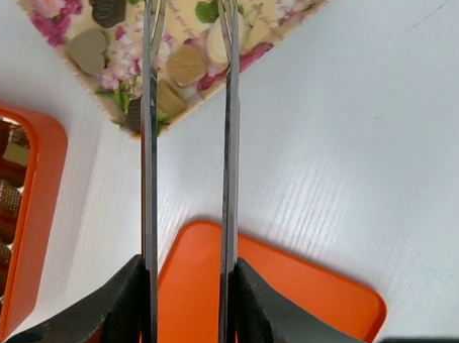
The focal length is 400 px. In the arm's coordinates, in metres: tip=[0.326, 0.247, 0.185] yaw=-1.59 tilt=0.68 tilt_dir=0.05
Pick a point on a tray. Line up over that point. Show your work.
Tray: at (274, 6)
Going straight down, the gripper lands at: (203, 199)
Offset right in the picture ≈ 0.049 m
Offset up in the picture ≈ 0.139 m
Picture right, in the arm's axes = (cos(yaw), sin(yaw)) = (cos(-1.59), sin(-1.59)) = (-0.019, -1.000)
Picture up, in the arm's axes = (-sin(yaw), cos(yaw)) = (1.000, -0.019)
Move = offset right · picture right + offset up · picture up = 0.049 · (-0.019, -1.000) + 0.139 · (1.000, -0.019) = (0.138, -0.052) m
New position = tip + move = (0.326, 0.247) + (0.138, -0.052) = (0.464, 0.195) m
Distance to move = √(0.138² + (-0.052)²) = 0.147 m
Lined up before moving (within 0.02 m)? 0.147 ≥ 0.02, so no
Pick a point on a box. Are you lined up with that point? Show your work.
Box: at (37, 208)
Going straight down, the gripper lands at: (203, 199)
Offset right in the picture ≈ -0.118 m
Offset up in the picture ≈ -0.003 m
Picture right, in the arm's axes = (cos(yaw), sin(yaw)) = (cos(-1.59), sin(-1.59)) = (-0.019, -1.000)
Picture up, in the arm's axes = (-sin(yaw), cos(yaw)) = (1.000, -0.019)
Move = offset right · picture right + offset up · picture up = -0.118 · (-0.019, -1.000) + (-0.003) · (1.000, -0.019) = (-0.001, 0.118) m
New position = tip + move = (0.326, 0.247) + (-0.001, 0.118) = (0.325, 0.365) m
Distance to move = √((-0.001)² + 0.118²) = 0.118 m
Lined up (within 0.02 m)? 0.118 ≥ 0.02, so no
